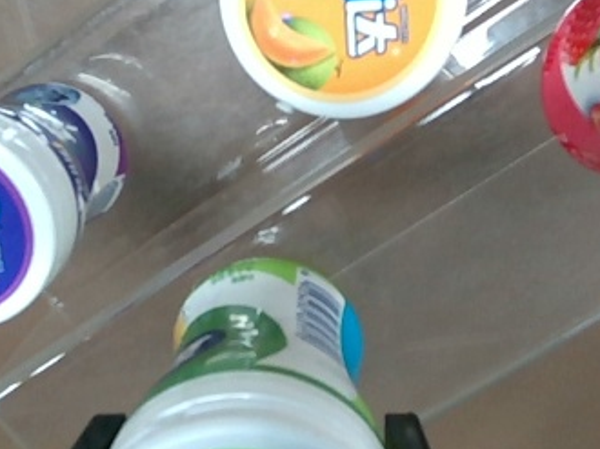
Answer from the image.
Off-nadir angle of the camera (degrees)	17
